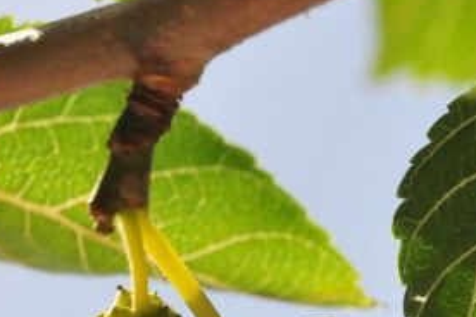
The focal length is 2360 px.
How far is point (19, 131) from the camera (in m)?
0.29
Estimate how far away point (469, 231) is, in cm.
23.7
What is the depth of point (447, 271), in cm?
23.8
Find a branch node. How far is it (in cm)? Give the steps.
Location: (133, 149)
Endpoints: (102, 231), (161, 76)
Span in the image = √((161 − 102)² + (231 − 76)²) = 166 px
Physical span ≈ 1.6 cm
Depth = focal length × physical span / span in the image = 2360 × 1.6 / 166 = 22.7 cm
